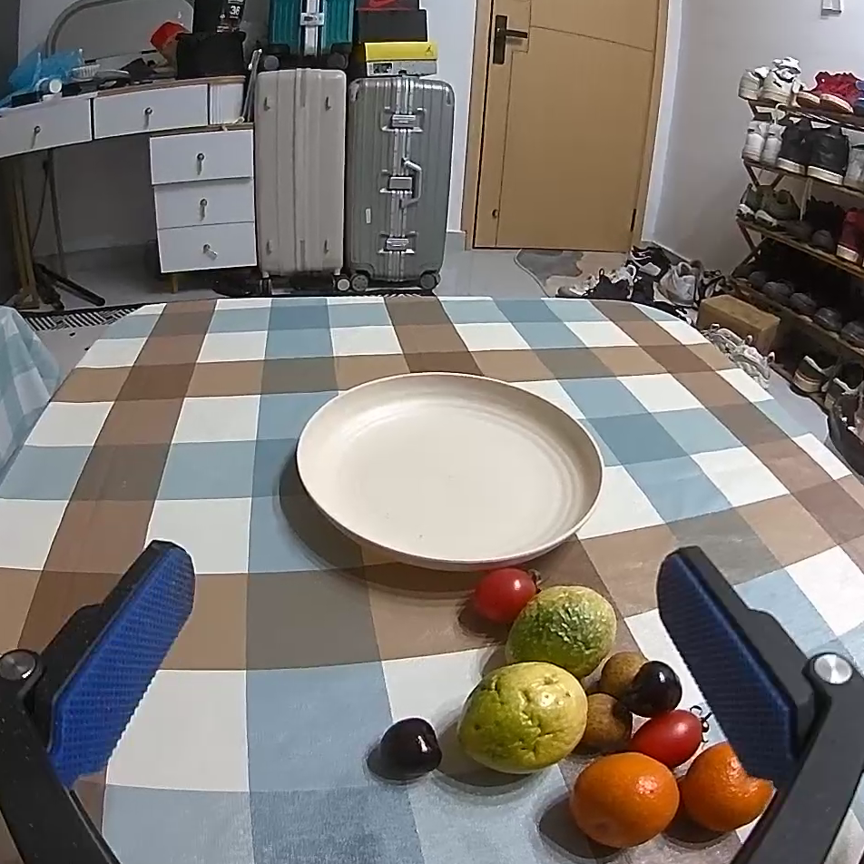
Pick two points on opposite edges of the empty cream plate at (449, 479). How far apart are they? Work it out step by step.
True span ≈ 19.5 cm
Edge pixels: (296, 453), (599, 490)
Apparent span = √((599 - 296)² + (490 - 453)²) = 305 px
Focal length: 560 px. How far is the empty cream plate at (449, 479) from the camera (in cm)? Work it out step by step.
Depth = focal length · true span / apparent span = 560 · 19.5 / 305 = 35.8 cm
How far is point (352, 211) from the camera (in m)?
1.792
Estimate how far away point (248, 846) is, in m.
0.155
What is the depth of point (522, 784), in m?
0.190
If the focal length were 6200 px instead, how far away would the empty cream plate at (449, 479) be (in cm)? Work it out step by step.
Depth = focal length · true span / apparent span = 6200 · 19.5 / 305 = 396.4 cm
